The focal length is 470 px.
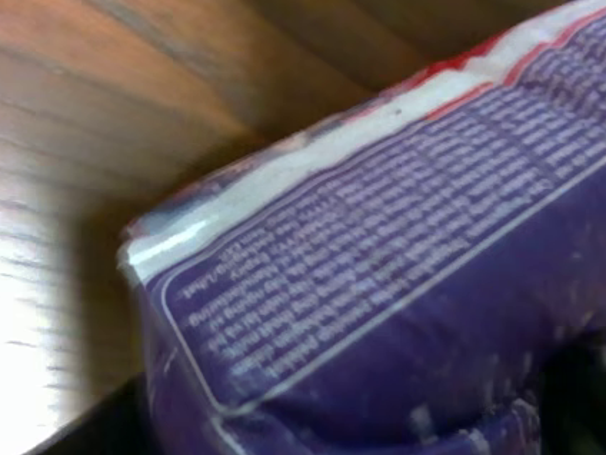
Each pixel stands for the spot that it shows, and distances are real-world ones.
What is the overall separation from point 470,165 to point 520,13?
2.68 inches

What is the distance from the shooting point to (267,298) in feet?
0.210

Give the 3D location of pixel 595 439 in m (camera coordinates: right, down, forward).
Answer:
(0.042, 0.031, 0.063)

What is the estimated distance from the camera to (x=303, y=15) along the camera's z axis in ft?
0.313

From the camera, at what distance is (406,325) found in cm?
6.0

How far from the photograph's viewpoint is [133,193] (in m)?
0.094

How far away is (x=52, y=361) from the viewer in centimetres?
9.6

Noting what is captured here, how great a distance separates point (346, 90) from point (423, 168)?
40 mm

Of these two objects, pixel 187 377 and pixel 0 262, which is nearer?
pixel 187 377

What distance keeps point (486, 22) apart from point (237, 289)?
0.089m

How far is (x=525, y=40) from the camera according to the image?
7.5 cm

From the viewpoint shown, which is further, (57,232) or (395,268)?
(57,232)

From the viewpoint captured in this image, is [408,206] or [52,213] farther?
[52,213]

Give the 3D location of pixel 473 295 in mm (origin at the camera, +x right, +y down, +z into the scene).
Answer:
(23, 9, 61)

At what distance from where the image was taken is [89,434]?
0.222 feet

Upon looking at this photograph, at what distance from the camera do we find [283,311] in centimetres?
6.3

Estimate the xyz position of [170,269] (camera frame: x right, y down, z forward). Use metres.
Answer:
(-0.019, 0.006, 0.070)

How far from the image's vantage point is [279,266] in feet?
0.216

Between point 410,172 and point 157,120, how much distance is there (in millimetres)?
52

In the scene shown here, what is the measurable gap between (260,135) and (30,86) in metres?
0.041

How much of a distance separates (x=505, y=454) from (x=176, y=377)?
0.156 ft
